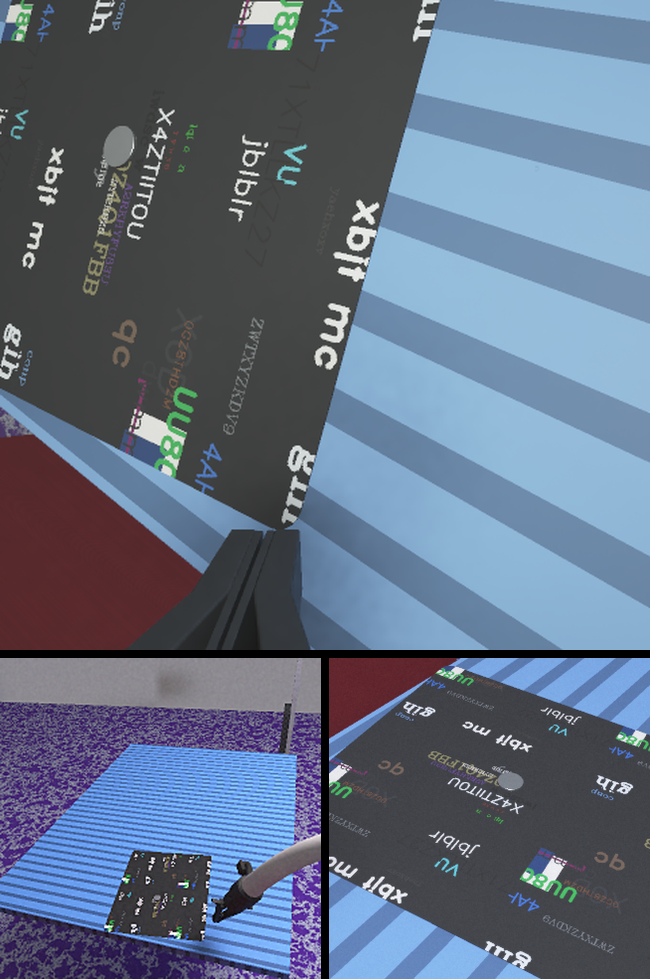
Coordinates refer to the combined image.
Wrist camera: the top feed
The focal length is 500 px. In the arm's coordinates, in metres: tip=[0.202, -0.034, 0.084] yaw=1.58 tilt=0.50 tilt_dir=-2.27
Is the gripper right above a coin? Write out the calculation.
Coin: at (120, 147)
Going straight down, the gripper lands at: (370, 504)
Error right in the image: about -0.142 m
Error up in the image: about 0.167 m
Image right, in the arm's axes = (cos(yaw), sin(yaw)) = (cos(1.58), sin(1.58)) = (-0.009, 1.000)
Image up, in the arm's axes = (-sin(yaw), cos(yaw)) = (-1.000, -0.009)
Move = error right * image right + error up * image up = -0.142 * (-0.009, 1.000) + 0.167 * (-1.000, -0.009) = (-0.166, -0.144) m
New position = tip + move = (0.202, -0.034) + (-0.166, -0.144) = (0.036, -0.178) m
Length of the move = sqrt((-0.166)^2 + (-0.144)^2) = 0.220 m
Lined up (within 0.02 m)? 0.220 >= 0.02, so no
